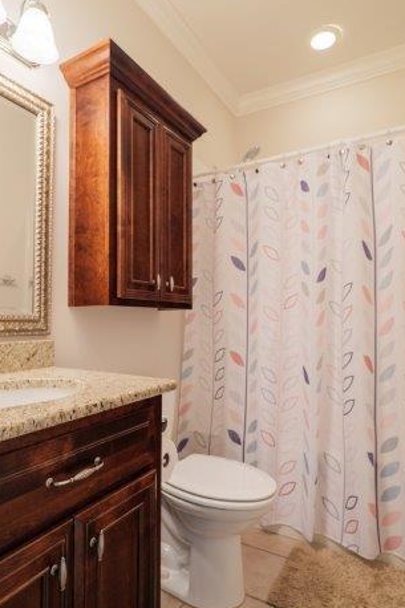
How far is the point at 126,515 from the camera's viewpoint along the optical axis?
0.92 meters

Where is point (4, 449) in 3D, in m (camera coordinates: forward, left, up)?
(0.65, 0.35, -0.26)

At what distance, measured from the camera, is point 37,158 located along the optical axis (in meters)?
1.34

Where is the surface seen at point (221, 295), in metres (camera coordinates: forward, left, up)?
(2.04, -0.10, 0.04)

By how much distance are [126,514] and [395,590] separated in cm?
127

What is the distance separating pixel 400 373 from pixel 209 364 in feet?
3.01

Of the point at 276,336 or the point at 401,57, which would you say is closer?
the point at 276,336

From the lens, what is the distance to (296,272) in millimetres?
1874

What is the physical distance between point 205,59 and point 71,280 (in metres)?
1.70

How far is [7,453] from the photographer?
659mm

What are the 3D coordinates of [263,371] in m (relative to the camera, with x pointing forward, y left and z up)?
(1.91, -0.31, -0.34)

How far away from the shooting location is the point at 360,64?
2.38 m

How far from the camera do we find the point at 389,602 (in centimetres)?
143

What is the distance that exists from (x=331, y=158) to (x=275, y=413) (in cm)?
125

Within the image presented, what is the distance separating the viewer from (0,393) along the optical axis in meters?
1.06

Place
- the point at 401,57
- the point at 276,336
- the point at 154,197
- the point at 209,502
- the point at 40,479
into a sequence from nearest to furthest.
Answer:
the point at 40,479
the point at 209,502
the point at 154,197
the point at 276,336
the point at 401,57

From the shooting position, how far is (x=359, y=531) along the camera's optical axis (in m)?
1.69

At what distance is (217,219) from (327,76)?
127cm

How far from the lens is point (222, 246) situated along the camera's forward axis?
2041 millimetres

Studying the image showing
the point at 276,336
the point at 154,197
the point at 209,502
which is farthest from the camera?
the point at 276,336

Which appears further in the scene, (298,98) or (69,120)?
(298,98)

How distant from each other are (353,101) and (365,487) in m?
2.22

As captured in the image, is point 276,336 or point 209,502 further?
point 276,336
